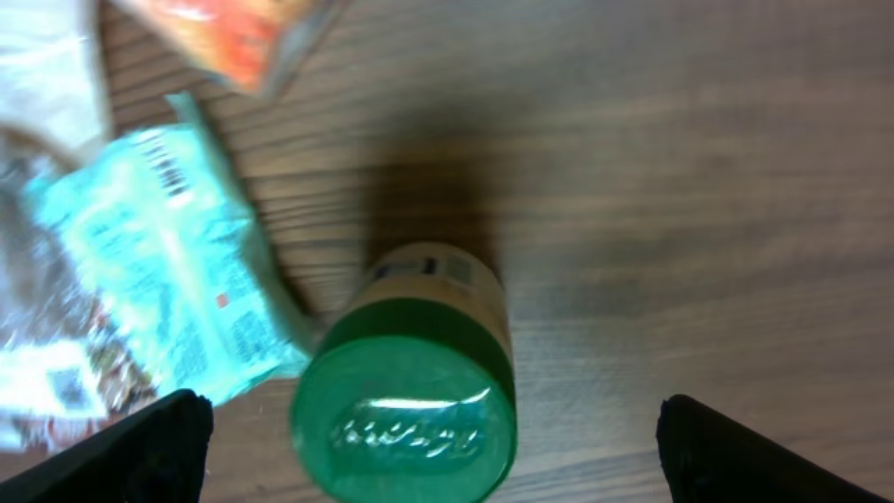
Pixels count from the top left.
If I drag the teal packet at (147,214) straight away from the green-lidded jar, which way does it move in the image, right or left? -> left
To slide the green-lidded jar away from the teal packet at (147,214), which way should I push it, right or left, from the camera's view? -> right
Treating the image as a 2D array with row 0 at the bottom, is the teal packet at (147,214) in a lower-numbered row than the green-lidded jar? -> no
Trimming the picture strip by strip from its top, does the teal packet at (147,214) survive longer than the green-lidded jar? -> no
